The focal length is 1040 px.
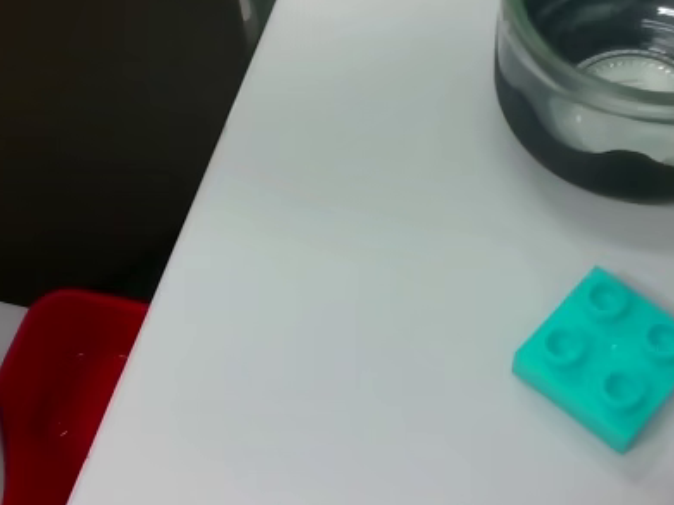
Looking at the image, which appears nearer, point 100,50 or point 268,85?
point 268,85

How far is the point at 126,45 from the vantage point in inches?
35.48

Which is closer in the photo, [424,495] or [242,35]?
[424,495]

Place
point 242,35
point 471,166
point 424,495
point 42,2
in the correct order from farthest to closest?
point 242,35, point 42,2, point 471,166, point 424,495

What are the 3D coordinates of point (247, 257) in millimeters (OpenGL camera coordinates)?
(-23, -1, -263)

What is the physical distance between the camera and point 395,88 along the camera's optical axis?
0.937 feet

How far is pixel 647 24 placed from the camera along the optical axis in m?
0.281

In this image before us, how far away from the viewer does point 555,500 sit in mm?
224

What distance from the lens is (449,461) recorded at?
231mm

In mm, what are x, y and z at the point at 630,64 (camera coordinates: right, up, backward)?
(79, 51, -281)

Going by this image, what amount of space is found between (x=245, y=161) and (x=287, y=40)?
0.043m

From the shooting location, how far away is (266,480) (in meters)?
0.233

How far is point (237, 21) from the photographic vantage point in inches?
38.50

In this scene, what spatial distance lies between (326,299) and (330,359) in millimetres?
16

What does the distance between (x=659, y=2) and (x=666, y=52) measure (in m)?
0.014

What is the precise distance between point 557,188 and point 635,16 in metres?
0.055

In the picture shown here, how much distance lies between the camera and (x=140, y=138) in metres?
0.991

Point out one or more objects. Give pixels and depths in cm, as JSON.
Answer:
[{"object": "teal block", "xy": [611, 354], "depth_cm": 23.2}, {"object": "dark panel", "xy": [26, 54], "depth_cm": 83.4}]
